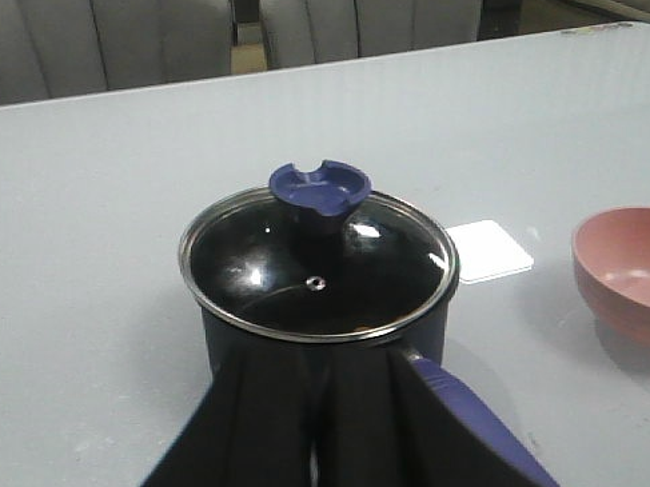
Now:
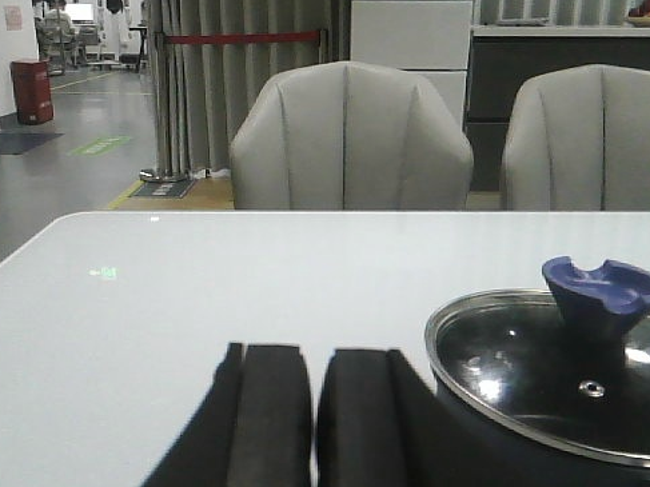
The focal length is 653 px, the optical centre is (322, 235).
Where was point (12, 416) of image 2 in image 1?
out of view
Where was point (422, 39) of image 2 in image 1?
out of view
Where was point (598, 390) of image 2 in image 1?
[321, 283]
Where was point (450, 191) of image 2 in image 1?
[213, 43]
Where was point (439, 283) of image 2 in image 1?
[205, 165]
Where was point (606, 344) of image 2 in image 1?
[327, 237]
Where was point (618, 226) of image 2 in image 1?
[364, 74]
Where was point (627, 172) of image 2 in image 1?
[377, 5]
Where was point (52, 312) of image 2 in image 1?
out of view
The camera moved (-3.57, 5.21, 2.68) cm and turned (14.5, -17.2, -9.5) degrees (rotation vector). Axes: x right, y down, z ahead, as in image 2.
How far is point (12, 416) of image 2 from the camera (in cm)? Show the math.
Match in image 1: out of view, so can't triangulate
Depth by eye ≈ 45.6 cm
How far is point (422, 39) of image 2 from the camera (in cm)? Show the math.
Match in image 1: out of view, so can't triangulate
Depth by eye ≈ 311.4 cm
